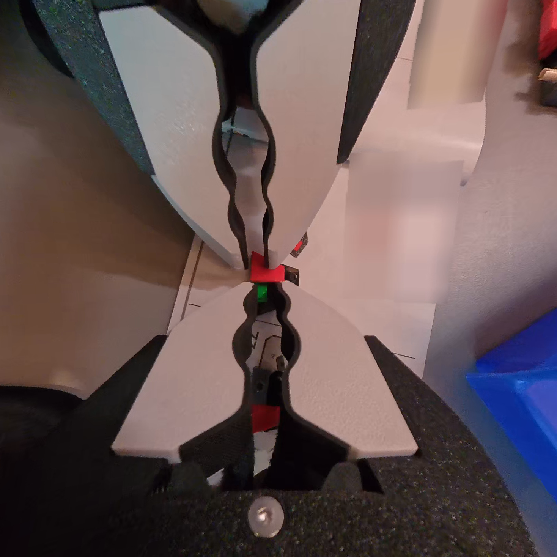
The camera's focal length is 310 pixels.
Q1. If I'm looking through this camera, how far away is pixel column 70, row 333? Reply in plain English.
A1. The distance from the camera to pixel column 70, row 333 is 15.0 centimeters.

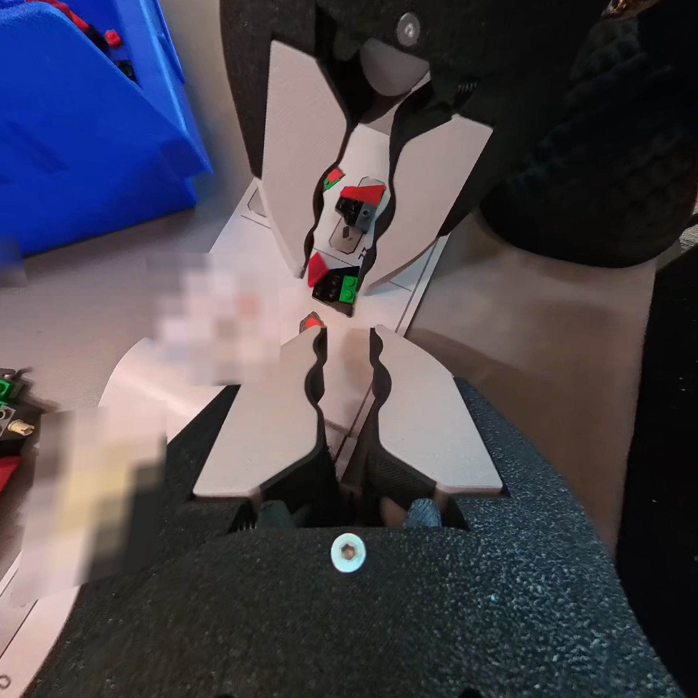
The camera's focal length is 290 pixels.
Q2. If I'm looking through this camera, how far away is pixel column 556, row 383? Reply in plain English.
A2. The distance from the camera to pixel column 556, row 383 is 16.8 centimeters.

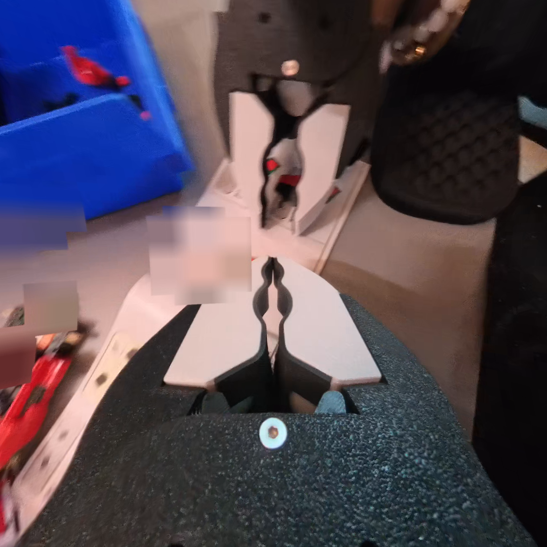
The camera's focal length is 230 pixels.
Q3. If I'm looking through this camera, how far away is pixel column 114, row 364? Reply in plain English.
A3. The distance from the camera to pixel column 114, row 364 is 18.3 centimeters.

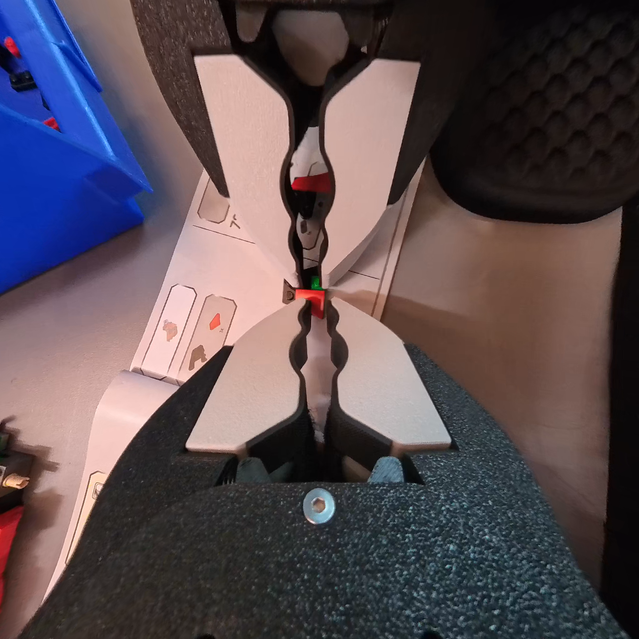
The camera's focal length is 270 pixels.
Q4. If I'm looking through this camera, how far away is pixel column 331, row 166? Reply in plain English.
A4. The distance from the camera to pixel column 331, row 166 is 9.5 centimeters.

